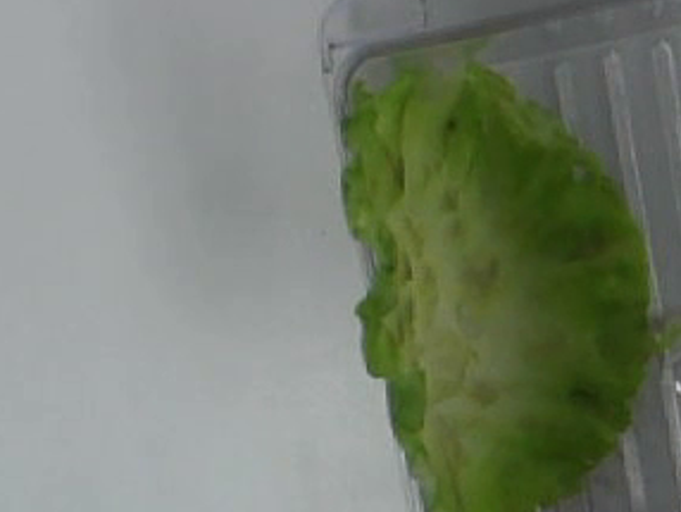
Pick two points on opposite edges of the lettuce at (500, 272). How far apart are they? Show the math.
True size ~ 10.2 cm
Endpoints: (468, 66), (537, 508)
Size in the image = sqrt((537 - 468)**2 + (508 - 66)**2) = 447 px
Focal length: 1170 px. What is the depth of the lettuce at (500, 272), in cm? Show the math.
Depth = focal length * true size / size in the image = 1170 * 10.2 / 447 = 26.7 cm
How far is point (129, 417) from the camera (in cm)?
28.1
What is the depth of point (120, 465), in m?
0.283
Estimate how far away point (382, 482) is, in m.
0.279
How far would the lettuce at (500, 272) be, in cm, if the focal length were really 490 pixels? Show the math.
Depth = focal length * true size / size in the image = 490 * 10.2 / 447 = 11.2 cm
